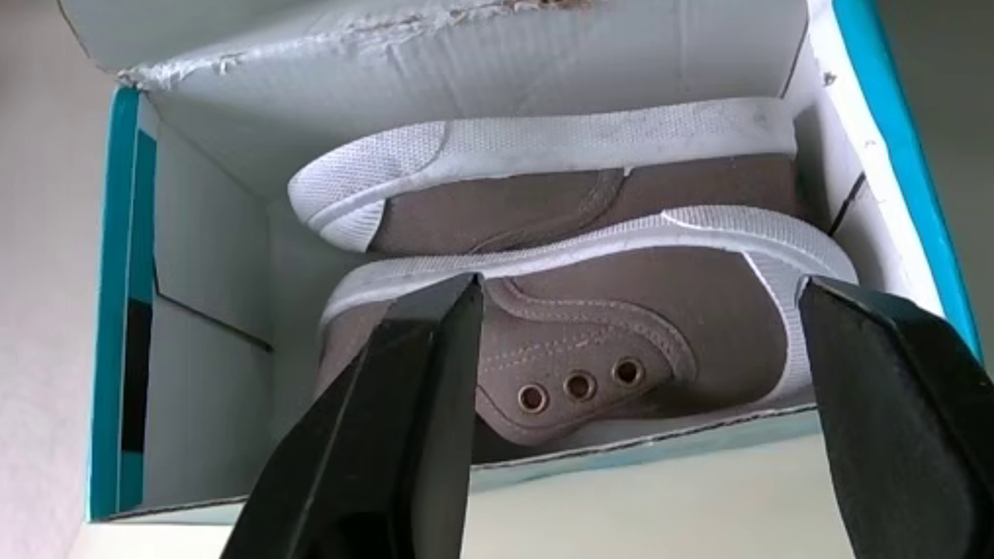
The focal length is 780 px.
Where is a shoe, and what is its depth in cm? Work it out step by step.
Pixel: (660, 315)
Edges: (574, 236), (598, 416)
Size in the image = sqrt((598 - 574)^2 + (416 - 236)^2) = 182 px
Physical size ≈ 4.9 cm
Distance from the camera = focal length * physical size / size in the image = 780 * 4.9 / 182 = 21.0 cm
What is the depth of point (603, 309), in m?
0.20
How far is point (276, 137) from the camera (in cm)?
25.5
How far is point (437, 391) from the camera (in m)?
0.07
